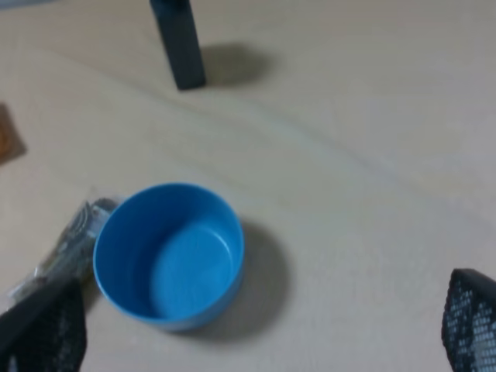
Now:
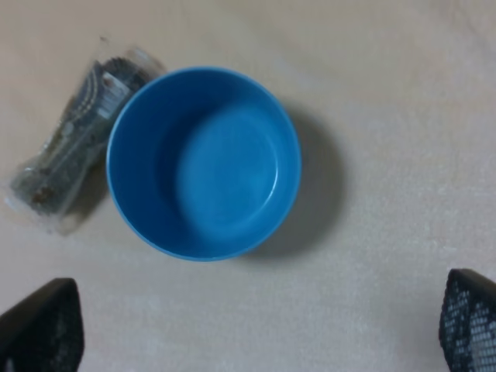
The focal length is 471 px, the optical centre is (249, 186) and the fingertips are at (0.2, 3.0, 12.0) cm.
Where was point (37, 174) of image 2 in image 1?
[36, 283]
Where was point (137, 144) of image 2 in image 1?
[117, 250]
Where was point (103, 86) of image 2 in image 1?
[92, 215]
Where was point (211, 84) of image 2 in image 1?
[175, 199]
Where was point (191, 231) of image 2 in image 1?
[164, 316]
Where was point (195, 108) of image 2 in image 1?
[164, 225]
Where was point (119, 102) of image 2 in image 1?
[104, 225]
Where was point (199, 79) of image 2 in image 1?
[165, 193]
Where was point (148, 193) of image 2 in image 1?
[127, 292]
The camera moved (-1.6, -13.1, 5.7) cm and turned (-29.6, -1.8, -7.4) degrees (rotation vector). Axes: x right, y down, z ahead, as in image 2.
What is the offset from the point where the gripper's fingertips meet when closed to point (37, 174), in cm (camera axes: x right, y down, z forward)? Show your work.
In image 1: (36, 283)
Lens distortion: small
With the camera's turn undone = (36, 283) rotated by (29.6, 1.8, 7.4) degrees = (50, 5)
Disparity in y = 5 − 174 = -169 px
Pixels from centre = 5 − 186 = -181 px
Depth = (focal length × move down − pixels from centre × move ahead) ÷ disparity = (471 × (-13.1) − (-181) × 5.7) ÷ (-169) = (-6170.1 − (-1031.7)) ÷ (-169) = -5138.4 ÷ (-169) = 30.4 cm
Right of the camera ≈ -13.5 cm
Down from the camera ≈ -0.7 cm
From the fingertips = (right, down, depth) − fingertips = (-13.5, -0.7, 30.4) − (0.2, 3.0, 12.0) = (-13.7, -3.7, 18.4) cm
Between the fingers? no
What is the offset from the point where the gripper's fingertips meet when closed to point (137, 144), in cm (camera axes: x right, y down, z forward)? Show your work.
In image 1: (117, 250)
Lens distortion: small
With the camera's turn undone = (117, 250) rotated by (29.6, 1.8, 7.4) degrees = (133, -20)
Disparity in y = -20 − 144 = -164 px
Pixels from centre = -20 − 186 = -206 px
Depth = (focal length × move down − pixels from centre × move ahead) ÷ disparity = (471 × (-13.1) − (-206) × 5.7) ÷ (-164) = (-6170.1 − (-1174.2)) ÷ (-164) = -4995.9 ÷ (-164) = 30.5 cm
Right of the camera = (x − centre x) × depth ÷ focal length = (137 − 249) × 30.5 ÷ 471 = -7.3 cm
Down from the camera = (y − centre y) × depth ÷ focal length = (144 − 186) × 30.5 ÷ 471 = -2.7 cm
From the fingertips = (right, down, depth) − fingertips = (-7.3, -2.7, 30.5) − (0.2, 3.0, 12.0) = (-7.5, -5.7, 18.5) cm
Between the fingers? no
